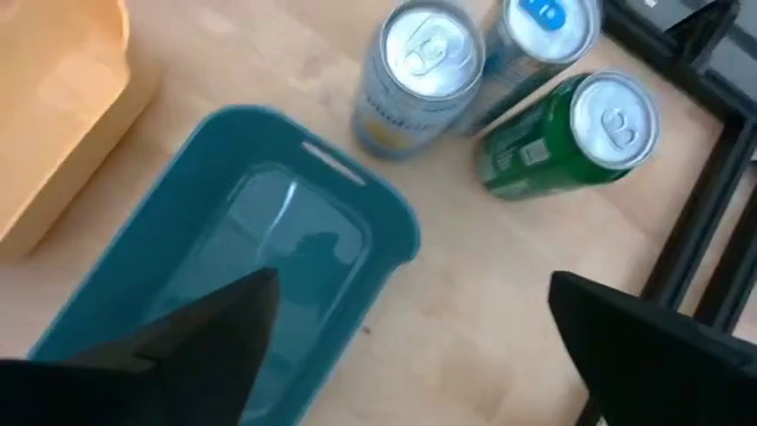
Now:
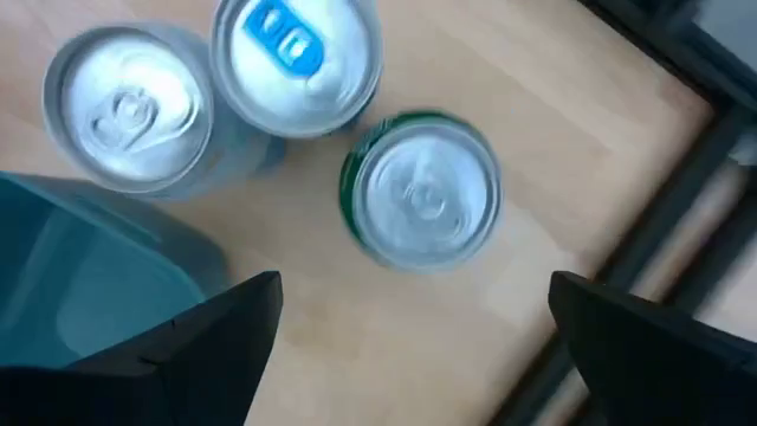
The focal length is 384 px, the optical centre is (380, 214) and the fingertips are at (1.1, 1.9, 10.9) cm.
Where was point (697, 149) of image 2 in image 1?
[720, 154]
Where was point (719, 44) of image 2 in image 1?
[730, 82]
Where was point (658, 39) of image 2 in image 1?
[684, 75]
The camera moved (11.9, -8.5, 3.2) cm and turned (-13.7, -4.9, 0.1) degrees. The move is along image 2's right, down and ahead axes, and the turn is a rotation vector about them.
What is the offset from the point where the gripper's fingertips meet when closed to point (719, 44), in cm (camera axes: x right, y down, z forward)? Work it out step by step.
In image 1: (730, 82)
Lens distortion: small
With the camera's turn undone = (730, 82) rotated by (13.7, 4.9, -0.1) degrees = (849, -53)
Parallax in x = 849 - 719 = 130 px
Pixels from centre = 849 - 380 = 469 px
Depth = (focal length · move right - pixels from centre · move ahead) / parallax = (384 · 11.9 - 469 · 3.2) / 130 = (4569.6 - 1500.8) / 130 = 3068.8 / 130 = 23.6 cm
Right of the camera ≈ 21.1 cm
Down from the camera ≈ -10.6 cm
Offset = (right, down, depth) - fingertips = (21.1, -10.6, 23.6) - (1.1, 1.9, 10.9) = (20.0, -12.5, 12.7) cm
Between the fingers? no
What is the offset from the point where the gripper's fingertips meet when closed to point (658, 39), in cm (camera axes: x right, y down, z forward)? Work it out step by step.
In image 1: (684, 75)
Lens distortion: small
With the camera's turn undone = (684, 75) rotated by (13.7, 4.9, -0.1) degrees = (789, -60)
Parallax in x = 789 - 658 = 131 px
Pixels from centre = 789 - 380 = 409 px
Depth = (focal length · move right - pixels from centre · move ahead) / parallax = (384 · 11.9 - 409 · 3.2) / 131 = (4569.6 - 1308.8) / 131 = 3260.8 / 131 = 24.9 cm
Right of the camera ≈ 18.3 cm
Down from the camera ≈ -11.5 cm
Offset = (right, down, depth) - fingertips = (18.3, -11.5, 24.9) - (1.1, 1.9, 10.9) = (17.2, -13.4, 14.0) cm
Between the fingers? no
